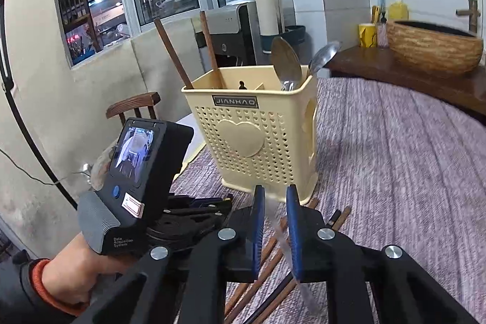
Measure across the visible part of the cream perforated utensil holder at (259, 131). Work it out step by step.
Physical size ~ 16.3 cm
Edges: (249, 66), (250, 192)
Size in pixels = sqrt((250 - 249)**2 + (192 - 66)**2) = 126 px
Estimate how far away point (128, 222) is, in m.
0.116
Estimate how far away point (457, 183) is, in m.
0.231
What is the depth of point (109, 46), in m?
0.684
